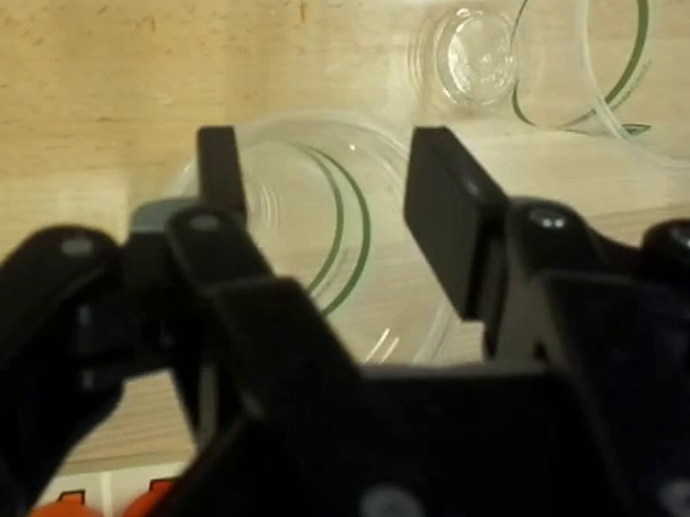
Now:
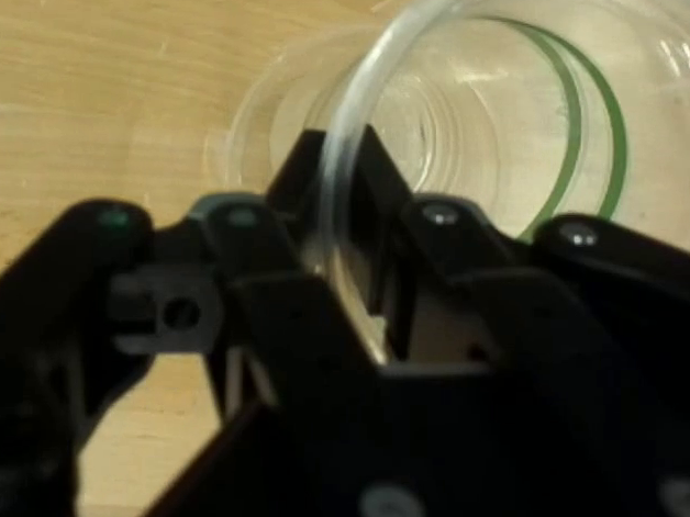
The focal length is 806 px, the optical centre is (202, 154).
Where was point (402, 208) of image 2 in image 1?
on the gripper
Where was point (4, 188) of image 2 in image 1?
out of view
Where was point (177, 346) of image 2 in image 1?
on the gripper
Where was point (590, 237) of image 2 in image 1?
on the gripper
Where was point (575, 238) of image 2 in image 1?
on the gripper
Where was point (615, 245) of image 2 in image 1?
on the gripper
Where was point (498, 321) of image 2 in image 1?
on the gripper
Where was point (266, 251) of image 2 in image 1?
on the gripper
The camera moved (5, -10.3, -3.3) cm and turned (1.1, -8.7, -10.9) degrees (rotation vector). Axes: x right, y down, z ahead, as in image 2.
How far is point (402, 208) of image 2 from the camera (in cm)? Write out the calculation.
Match in image 1: it moves with the camera, so can't triangulate
Estimated depth ≈ 13.1 cm
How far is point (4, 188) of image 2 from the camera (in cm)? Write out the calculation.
Match in image 1: out of view, so can't triangulate
Estimated depth ≈ 34.1 cm
